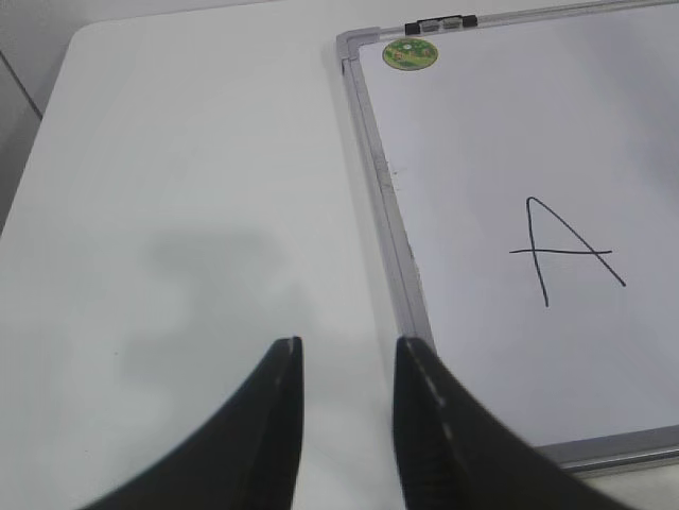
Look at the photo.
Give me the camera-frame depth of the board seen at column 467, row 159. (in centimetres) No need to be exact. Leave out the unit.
40
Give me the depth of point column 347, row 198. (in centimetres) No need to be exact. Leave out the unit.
39
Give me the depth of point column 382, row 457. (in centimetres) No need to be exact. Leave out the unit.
27
